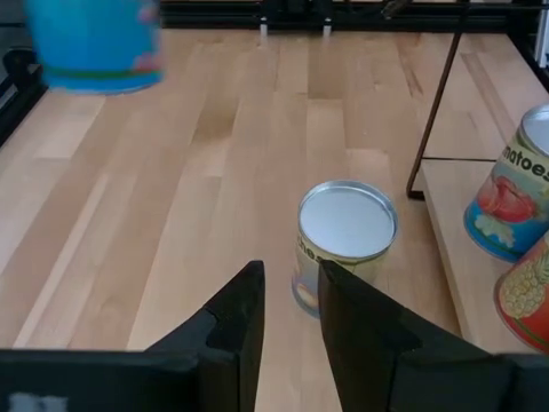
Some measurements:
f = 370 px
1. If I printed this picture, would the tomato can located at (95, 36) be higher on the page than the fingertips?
Yes.
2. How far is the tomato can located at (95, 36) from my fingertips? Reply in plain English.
Right now, the tomato can located at (95, 36) is 0.150 metres from the gripper tips.
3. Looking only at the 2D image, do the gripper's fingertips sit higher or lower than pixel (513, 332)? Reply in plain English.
The gripper's fingertips are higher in the 2D image.
